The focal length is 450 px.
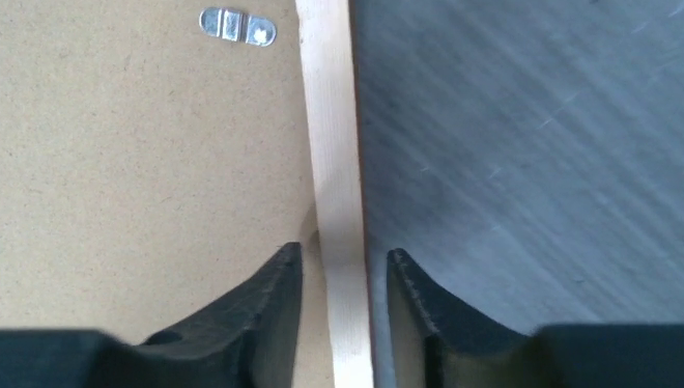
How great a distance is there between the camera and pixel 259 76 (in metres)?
0.14

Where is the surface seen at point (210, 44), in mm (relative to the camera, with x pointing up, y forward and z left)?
(44, 133, 38)

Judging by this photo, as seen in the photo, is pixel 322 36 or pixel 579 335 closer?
pixel 579 335

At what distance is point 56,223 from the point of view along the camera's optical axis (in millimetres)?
160

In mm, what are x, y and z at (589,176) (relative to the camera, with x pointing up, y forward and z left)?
(6, 151, -85)

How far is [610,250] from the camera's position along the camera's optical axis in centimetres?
15.8

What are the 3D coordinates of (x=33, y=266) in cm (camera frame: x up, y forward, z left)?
(-2.7, 16.7, 11.4)

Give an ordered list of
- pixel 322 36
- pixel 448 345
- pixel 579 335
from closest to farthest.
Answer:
pixel 579 335, pixel 448 345, pixel 322 36

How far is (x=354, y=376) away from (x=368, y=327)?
0.070 ft

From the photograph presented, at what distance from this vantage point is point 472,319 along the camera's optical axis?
8.5 centimetres

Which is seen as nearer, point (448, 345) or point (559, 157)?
point (448, 345)

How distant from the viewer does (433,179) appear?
0.512 ft

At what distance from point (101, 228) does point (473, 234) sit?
13.2cm

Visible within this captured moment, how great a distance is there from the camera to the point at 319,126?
0.435ft

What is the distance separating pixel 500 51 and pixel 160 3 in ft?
0.34

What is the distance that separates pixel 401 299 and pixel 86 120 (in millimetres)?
114

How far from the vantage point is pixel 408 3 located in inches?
5.34

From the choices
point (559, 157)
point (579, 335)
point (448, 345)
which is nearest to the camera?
point (579, 335)

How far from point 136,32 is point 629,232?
0.17m

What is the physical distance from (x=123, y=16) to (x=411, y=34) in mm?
85

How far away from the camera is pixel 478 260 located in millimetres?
165

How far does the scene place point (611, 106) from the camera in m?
0.14

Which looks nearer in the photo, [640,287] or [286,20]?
[286,20]
